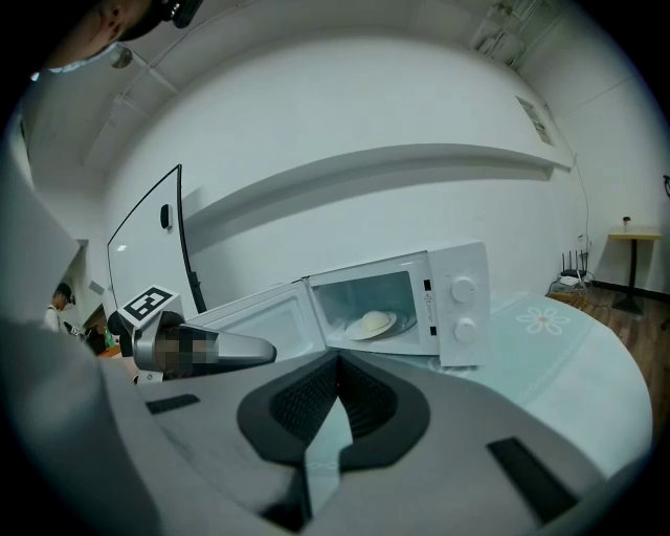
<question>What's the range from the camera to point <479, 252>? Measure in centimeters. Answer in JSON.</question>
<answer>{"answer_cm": 20.0}</answer>
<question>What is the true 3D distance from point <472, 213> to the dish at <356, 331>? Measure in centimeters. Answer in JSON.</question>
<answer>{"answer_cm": 100.3}</answer>
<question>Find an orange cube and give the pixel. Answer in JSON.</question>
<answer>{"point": null}</answer>
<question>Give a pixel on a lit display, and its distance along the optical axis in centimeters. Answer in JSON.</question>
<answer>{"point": null, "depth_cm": null}</answer>
